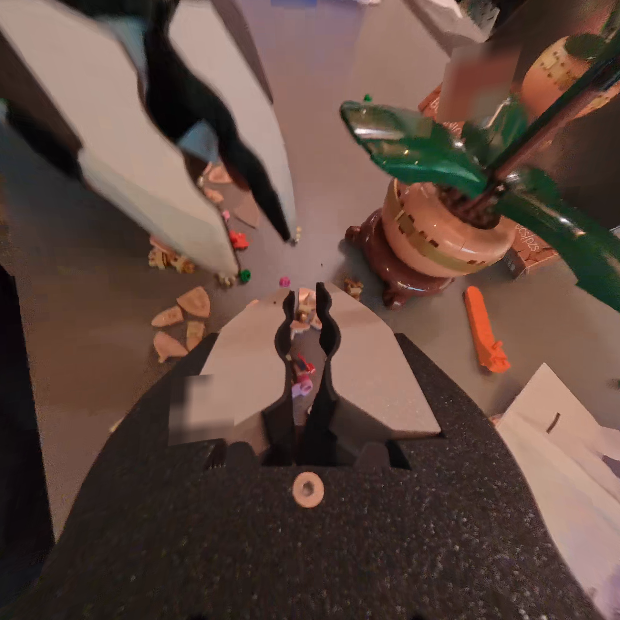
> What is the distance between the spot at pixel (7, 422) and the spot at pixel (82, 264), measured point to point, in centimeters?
It's about 17.0 cm.
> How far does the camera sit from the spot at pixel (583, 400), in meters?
The depth is 0.220 m.
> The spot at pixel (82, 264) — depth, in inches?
Depth: 5.7 in.
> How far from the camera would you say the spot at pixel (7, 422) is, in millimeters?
Close to 204 mm.
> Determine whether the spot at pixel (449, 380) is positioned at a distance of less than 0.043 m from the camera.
No
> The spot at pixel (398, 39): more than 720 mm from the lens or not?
No
